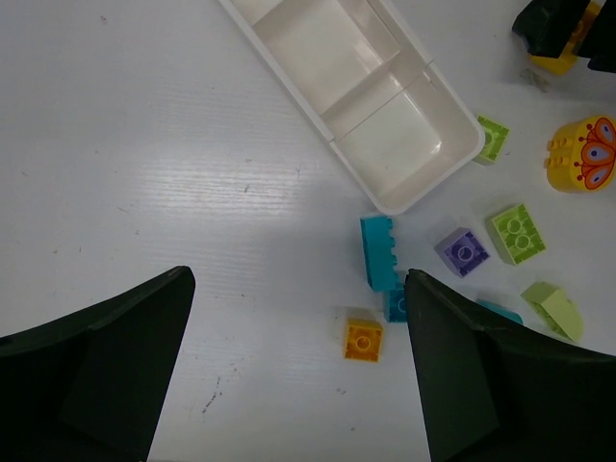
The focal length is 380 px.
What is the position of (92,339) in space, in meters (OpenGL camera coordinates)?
(-0.049, -0.024, -0.085)

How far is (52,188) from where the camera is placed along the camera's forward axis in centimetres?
34.4

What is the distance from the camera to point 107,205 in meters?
0.345

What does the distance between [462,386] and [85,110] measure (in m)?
0.375

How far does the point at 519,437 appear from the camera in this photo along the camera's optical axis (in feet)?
0.217

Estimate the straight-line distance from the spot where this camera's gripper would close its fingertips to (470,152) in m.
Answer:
0.203

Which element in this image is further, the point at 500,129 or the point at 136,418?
the point at 500,129

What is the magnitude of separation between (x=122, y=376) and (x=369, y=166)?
28.1 centimetres

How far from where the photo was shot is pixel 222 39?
33.2cm

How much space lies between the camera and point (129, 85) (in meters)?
0.335

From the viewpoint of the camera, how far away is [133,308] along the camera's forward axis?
10.3cm

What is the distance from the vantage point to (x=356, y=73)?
330 mm

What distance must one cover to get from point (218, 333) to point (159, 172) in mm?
158

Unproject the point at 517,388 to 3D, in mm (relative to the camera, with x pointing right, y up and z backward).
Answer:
(35, -26, -63)

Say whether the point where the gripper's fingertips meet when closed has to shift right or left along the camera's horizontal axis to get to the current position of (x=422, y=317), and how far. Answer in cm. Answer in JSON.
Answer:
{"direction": "right", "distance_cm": 4.3}

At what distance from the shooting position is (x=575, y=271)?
13.77 inches

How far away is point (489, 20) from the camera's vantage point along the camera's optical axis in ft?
1.081

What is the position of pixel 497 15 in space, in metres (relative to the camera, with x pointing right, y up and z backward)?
(0.166, 0.193, -0.329)

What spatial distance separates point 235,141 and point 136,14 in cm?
14.0

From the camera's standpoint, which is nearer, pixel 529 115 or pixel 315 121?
pixel 315 121

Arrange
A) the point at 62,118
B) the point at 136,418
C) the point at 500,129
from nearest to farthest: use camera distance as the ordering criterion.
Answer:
the point at 136,418 → the point at 500,129 → the point at 62,118

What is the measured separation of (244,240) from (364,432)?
219 mm

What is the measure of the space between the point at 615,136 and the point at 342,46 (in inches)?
9.43

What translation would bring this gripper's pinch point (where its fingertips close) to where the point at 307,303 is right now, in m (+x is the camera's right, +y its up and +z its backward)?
(0.006, -0.048, -0.204)

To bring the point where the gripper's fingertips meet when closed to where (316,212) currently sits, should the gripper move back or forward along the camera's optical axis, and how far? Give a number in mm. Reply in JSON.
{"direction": "forward", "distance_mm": 196}

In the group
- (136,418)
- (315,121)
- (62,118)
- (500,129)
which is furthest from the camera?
(62,118)

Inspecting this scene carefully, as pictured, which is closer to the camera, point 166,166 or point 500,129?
point 500,129
